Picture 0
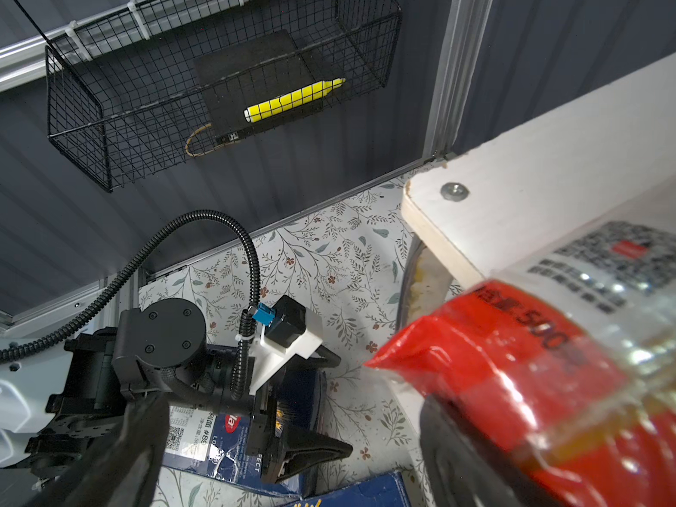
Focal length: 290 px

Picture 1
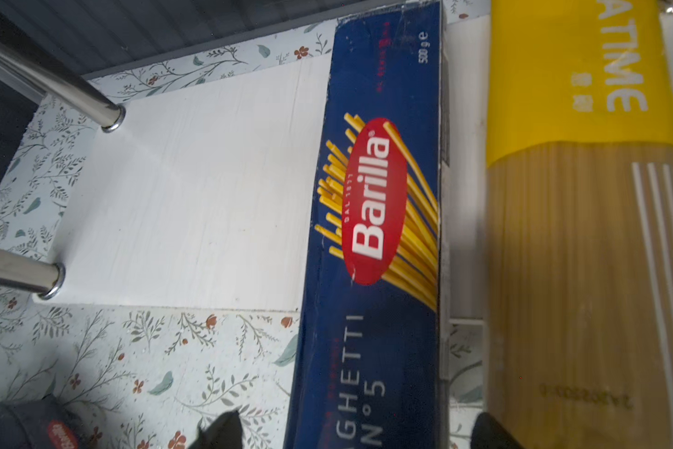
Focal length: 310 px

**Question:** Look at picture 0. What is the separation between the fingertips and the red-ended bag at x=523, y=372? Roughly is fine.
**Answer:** The red-ended bag at x=523, y=372 is 0.06 m away.

